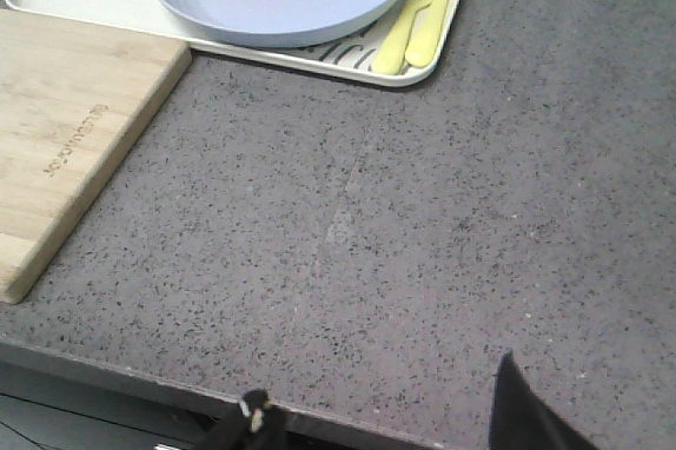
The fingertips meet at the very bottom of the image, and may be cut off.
Compared with the jaws, the tray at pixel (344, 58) is off to the left.
The arm's lateral step to align the jaws with the plate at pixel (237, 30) is 109 millimeters left.
Along where the gripper points, the separation between its tips and the tray is 395 millimeters.
In tool coordinates, the vertical delta from the gripper's pointing axis to the plate is 85 millimeters up.
